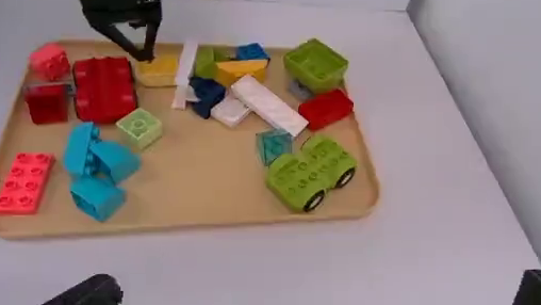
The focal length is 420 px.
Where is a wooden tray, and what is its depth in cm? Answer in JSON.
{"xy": [199, 177], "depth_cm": 43.6}
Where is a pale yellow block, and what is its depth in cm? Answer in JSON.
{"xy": [229, 70], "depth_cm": 50.6}
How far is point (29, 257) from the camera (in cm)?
35.2
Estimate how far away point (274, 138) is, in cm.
46.3
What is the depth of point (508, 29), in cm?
53.9
